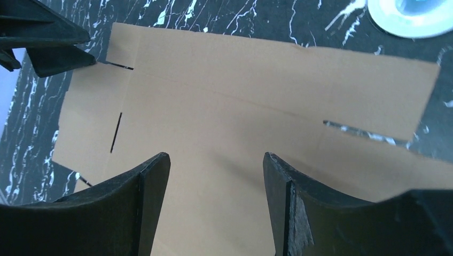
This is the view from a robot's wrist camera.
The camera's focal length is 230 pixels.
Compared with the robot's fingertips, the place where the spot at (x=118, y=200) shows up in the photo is lower.
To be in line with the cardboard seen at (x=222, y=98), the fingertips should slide 0.5 centimeters to the right.
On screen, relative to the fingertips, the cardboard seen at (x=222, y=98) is higher.
